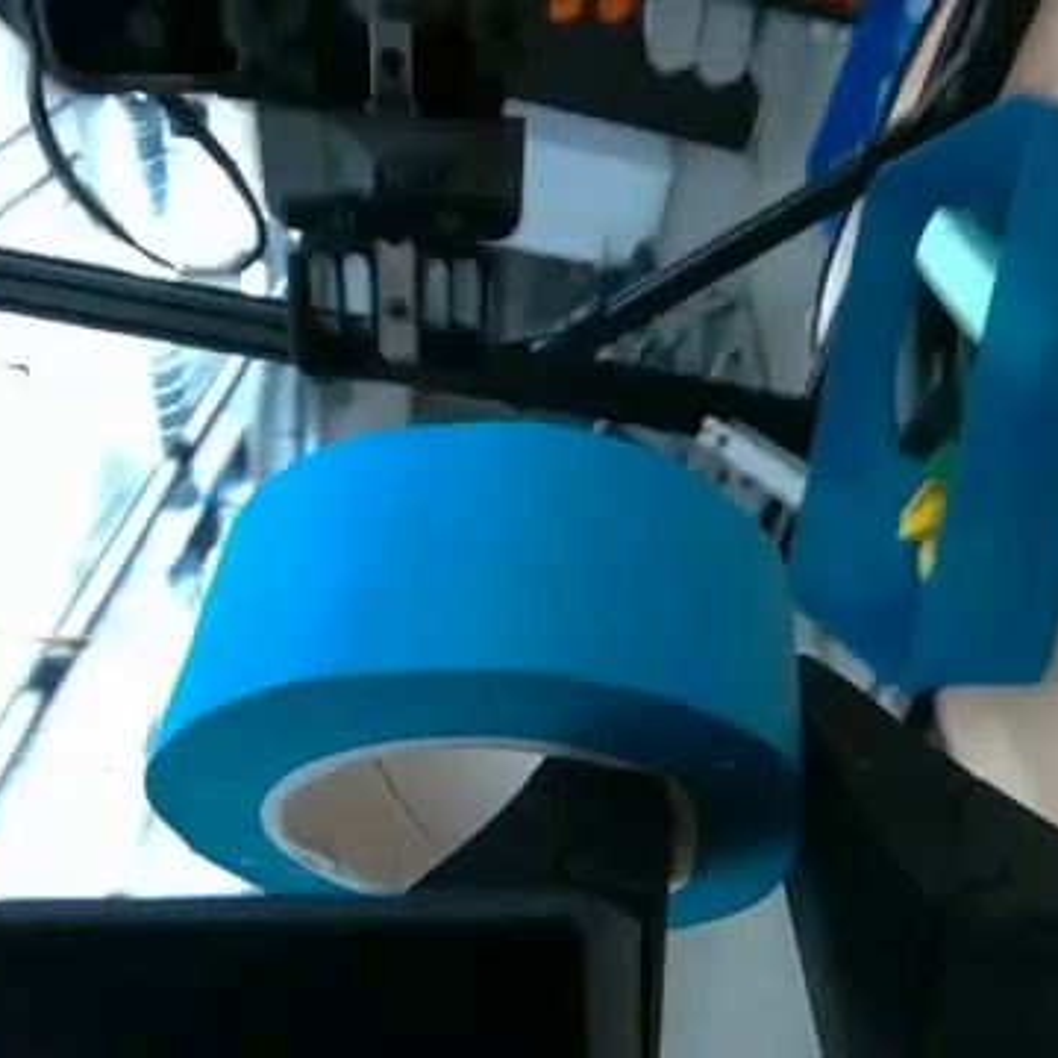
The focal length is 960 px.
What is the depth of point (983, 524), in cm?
39.4
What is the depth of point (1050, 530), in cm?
40.3
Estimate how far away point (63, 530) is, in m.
3.243
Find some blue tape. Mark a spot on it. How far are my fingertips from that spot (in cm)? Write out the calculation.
Where the fingertips would meet: pixel (712, 698), depth ≈ 10.9 cm
Blue tape: pixel (495, 583), depth ≈ 7.7 cm
Forward = object depth - fingertip depth = 7.7 - 10.9 = -3.2 cm
Right of the fingertips ≈ -2.1 cm
Down from the fingertips ≈ -1.5 cm
Distance = sqrt(forward^2 + right^2 + down^2) = sqrt((-3.2)^2 + (-2.1)^2 + (-1.5)^2) = 4.1 cm
